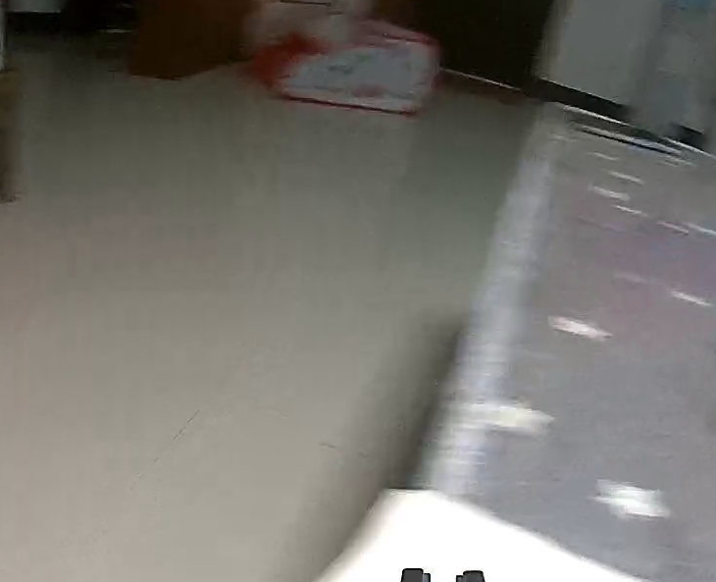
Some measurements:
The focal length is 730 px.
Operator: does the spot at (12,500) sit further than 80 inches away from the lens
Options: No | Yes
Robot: No
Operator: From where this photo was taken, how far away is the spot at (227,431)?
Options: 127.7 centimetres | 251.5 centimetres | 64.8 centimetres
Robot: 127.7 centimetres
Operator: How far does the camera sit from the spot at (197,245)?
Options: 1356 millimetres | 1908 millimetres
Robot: 1908 millimetres
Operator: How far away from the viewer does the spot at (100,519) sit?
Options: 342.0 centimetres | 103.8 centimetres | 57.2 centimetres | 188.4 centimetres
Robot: 103.8 centimetres
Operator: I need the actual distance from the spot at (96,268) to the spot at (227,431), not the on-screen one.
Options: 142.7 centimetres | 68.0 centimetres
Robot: 68.0 centimetres
